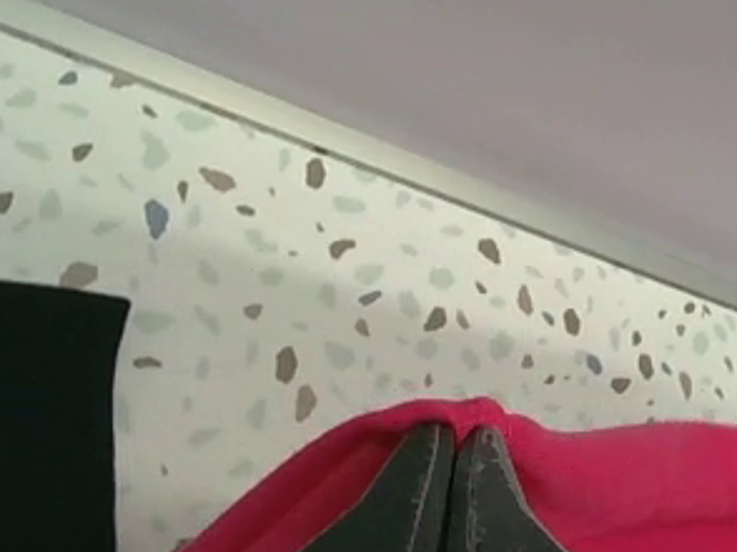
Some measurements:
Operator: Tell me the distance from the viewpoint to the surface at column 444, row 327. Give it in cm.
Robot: Close to 60 cm.
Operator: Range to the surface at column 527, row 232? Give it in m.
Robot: 0.66 m from the camera.
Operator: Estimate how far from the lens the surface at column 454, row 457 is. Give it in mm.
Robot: Looks like 125 mm.
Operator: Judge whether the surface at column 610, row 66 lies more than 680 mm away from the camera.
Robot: No
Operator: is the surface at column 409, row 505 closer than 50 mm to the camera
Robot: No
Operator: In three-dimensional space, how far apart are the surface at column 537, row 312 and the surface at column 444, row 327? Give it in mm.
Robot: That's roughly 77 mm.
